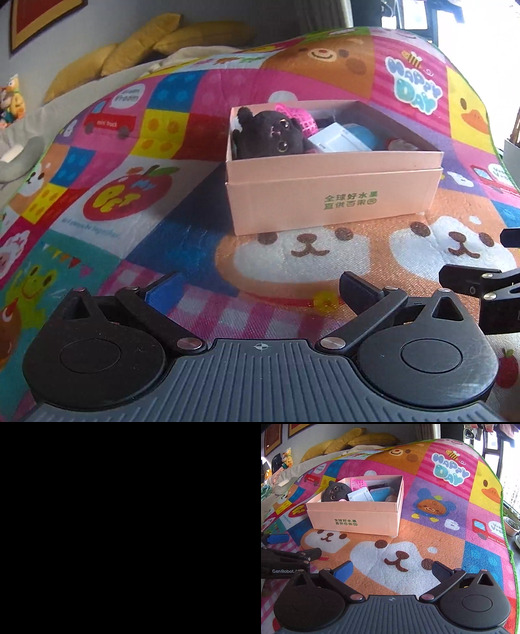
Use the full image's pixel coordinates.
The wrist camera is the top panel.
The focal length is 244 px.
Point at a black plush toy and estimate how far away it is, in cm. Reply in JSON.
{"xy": [271, 136], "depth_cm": 20.6}
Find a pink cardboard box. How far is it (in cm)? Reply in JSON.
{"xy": [331, 198], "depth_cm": 19.0}
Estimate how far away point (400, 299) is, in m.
0.082
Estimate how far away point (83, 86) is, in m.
0.766
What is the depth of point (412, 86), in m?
0.351
